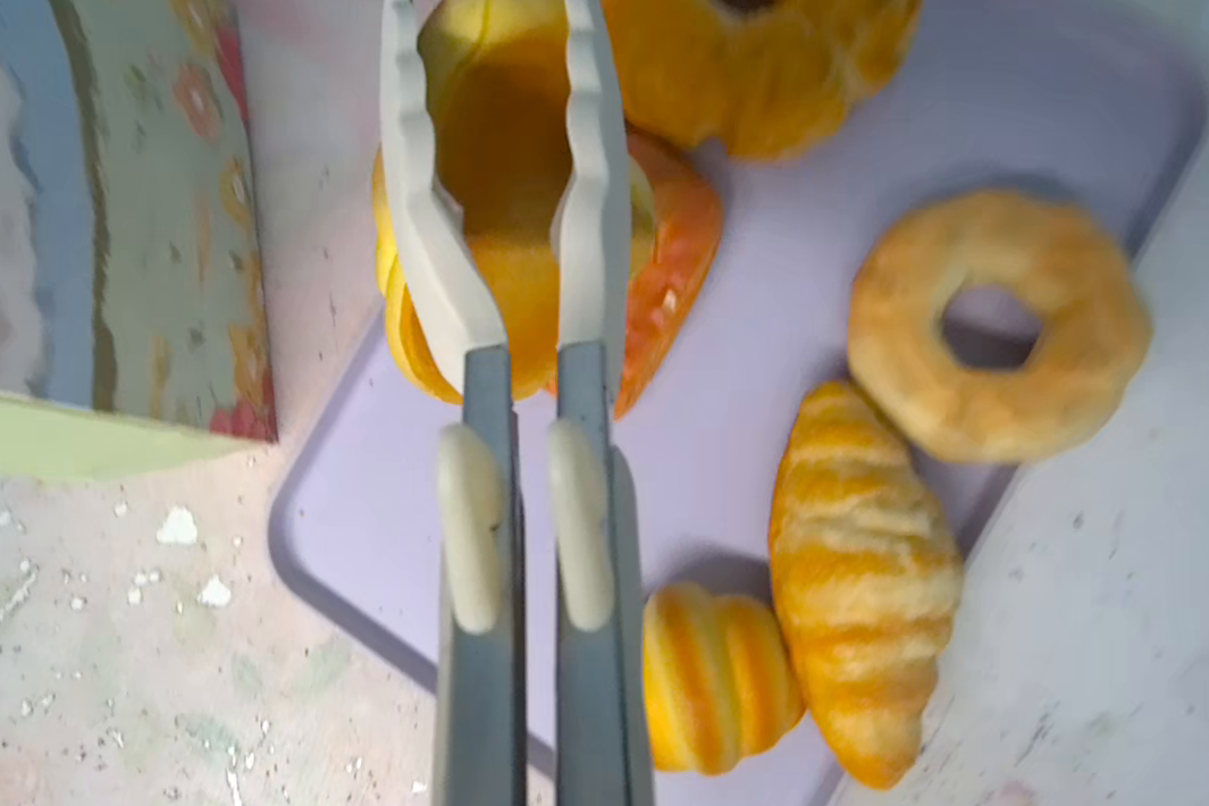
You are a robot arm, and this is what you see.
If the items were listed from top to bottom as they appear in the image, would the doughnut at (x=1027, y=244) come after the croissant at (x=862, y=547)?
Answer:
No.
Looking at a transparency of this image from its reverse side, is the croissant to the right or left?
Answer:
Left.
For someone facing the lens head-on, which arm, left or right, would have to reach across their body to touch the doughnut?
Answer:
Right.
